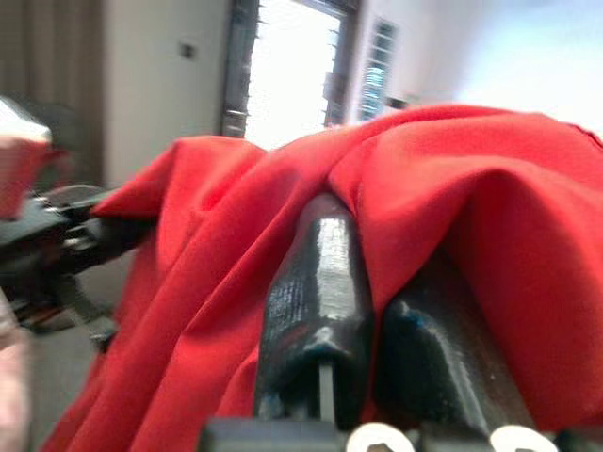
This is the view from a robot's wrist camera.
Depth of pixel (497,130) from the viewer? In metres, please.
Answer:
About 0.080 metres from the camera.
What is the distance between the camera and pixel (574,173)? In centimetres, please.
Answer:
It's 7.7 centimetres away.
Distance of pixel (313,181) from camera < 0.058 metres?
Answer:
No.
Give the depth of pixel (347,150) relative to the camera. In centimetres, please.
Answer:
8.8 centimetres or so.
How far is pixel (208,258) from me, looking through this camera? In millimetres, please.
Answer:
The camera is 103 millimetres from pixel (208,258).
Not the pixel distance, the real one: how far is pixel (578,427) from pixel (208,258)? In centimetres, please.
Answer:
It's about 8.7 centimetres.
